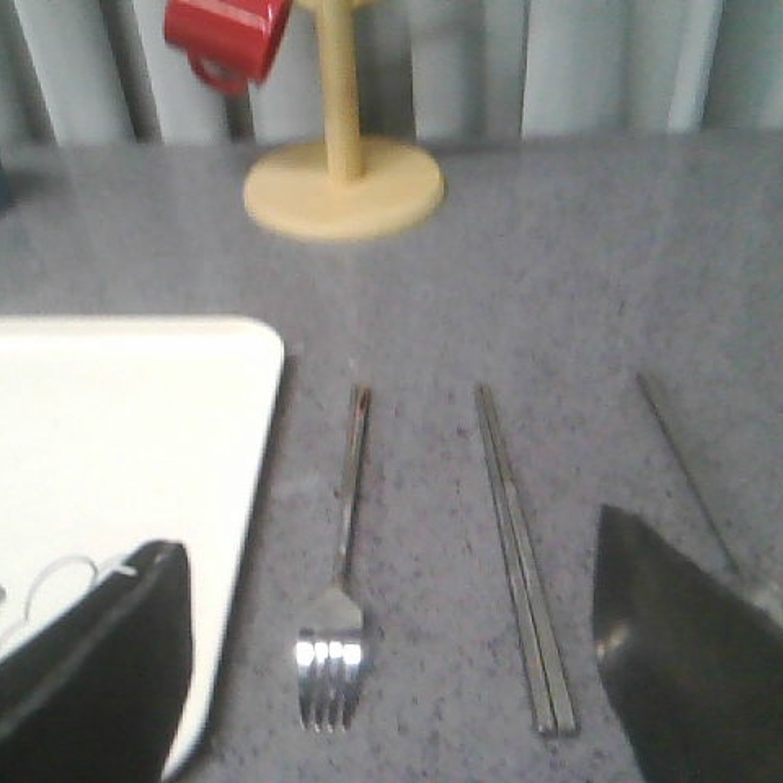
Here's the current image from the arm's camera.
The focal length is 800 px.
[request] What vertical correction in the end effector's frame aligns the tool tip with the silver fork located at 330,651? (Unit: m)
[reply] 0.140 meters down
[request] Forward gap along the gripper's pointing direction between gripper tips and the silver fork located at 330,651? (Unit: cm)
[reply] approximately 15.7 centimeters
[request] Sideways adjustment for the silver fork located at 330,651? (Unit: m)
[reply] 0.024 meters left
